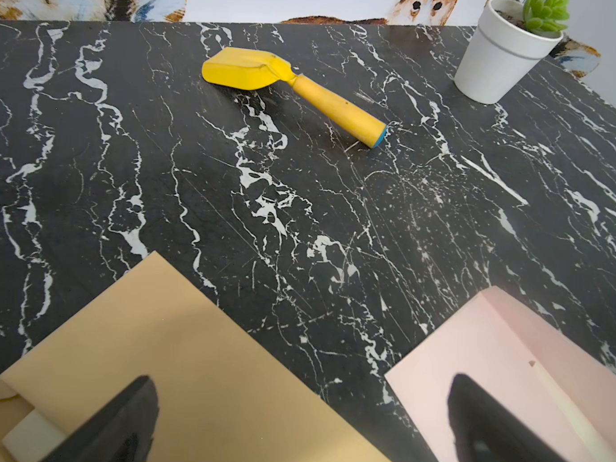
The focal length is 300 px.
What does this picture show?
It shows a black marble-patterned surface with a yellow tool, a small potted plant and flat tan and pink items, seen from above a gripper.
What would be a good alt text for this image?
A yellow hand tool, a potted succulent and tan and pink paper-like items on a black marbled surface.
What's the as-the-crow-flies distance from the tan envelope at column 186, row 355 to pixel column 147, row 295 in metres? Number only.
0.044
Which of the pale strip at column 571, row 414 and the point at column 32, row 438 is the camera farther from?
pale strip
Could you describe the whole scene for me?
A black surface with white marble-like veining holds a yellow scoop-like tool and a white pot with a green succulent near the back. In the foreground are a flat tan item and a pale pink one, both looking like paper or card. Two dark, blurry gripper tips show at the bottom edge.
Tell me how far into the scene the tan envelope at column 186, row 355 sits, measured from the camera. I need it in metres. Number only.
0.177
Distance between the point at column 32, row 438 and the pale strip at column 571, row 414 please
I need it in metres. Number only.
0.318
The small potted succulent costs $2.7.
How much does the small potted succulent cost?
$2.7
